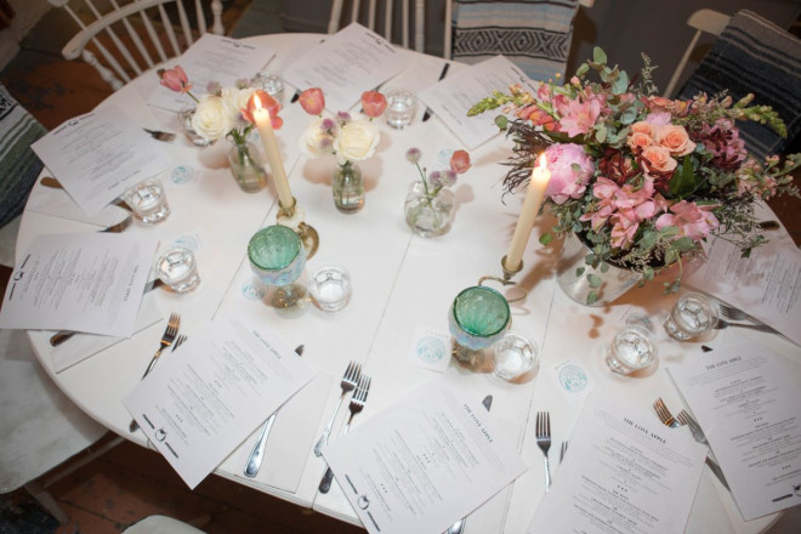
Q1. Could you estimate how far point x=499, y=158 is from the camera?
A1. About 114.5 centimeters

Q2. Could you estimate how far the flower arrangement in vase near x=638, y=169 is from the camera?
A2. About 77.6 centimeters

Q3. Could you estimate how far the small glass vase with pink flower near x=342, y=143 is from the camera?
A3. About 91.6 centimeters

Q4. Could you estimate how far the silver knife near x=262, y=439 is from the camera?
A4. About 85.9 centimeters

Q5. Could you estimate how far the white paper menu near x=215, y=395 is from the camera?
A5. About 88.4 centimeters

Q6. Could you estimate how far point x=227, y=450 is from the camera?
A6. About 84.6 centimeters

